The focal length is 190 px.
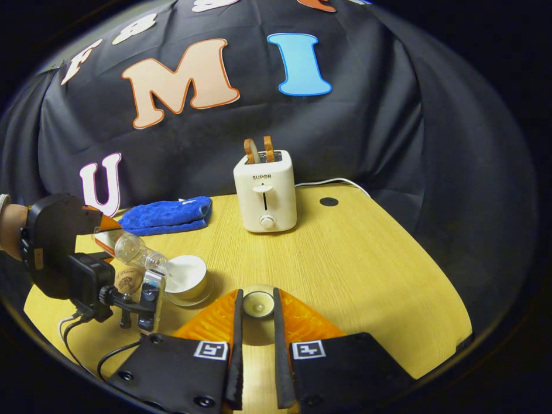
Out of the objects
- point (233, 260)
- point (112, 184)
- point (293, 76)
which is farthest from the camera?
point (112, 184)

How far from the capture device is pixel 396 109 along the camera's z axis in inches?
18.55

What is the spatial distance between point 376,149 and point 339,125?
0.159m

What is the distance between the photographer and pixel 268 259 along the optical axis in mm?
346

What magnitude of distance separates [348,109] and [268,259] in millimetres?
550

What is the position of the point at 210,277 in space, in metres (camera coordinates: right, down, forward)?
(-0.114, 0.142, 0.297)

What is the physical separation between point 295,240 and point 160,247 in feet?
1.086

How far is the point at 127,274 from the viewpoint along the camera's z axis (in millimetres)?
280

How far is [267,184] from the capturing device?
1.194ft

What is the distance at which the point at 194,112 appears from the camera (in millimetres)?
505

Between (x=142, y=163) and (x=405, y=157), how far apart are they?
1002mm

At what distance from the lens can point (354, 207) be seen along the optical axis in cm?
50.0

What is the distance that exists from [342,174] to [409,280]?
46.1cm

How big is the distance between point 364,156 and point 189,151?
1.980 ft

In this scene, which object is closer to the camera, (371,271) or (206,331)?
(206,331)

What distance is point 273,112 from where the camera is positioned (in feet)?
1.727

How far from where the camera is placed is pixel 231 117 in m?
0.530

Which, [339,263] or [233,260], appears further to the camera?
[233,260]

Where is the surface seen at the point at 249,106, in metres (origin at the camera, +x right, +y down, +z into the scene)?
(-0.076, -0.362, 0.512)

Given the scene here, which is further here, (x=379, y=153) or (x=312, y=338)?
(x=379, y=153)

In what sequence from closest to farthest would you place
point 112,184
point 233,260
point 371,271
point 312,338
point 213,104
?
point 312,338 → point 371,271 → point 233,260 → point 213,104 → point 112,184

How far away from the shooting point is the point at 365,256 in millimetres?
319

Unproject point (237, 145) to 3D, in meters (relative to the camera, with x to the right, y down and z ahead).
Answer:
(-0.124, -0.232, 0.583)
